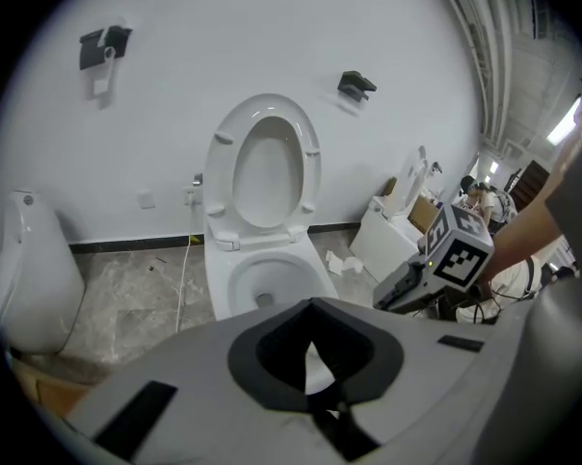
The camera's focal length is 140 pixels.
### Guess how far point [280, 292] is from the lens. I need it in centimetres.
Approximately 57.1 cm.

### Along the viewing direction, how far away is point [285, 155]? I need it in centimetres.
It's roughly 40.4 cm from the lens.

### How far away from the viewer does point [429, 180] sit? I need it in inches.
Depth: 54.6 in.

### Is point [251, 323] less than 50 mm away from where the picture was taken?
no

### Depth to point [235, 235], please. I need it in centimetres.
Estimated at 42.1 cm.

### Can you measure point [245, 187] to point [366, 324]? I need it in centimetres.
The distance is about 42.4 cm.

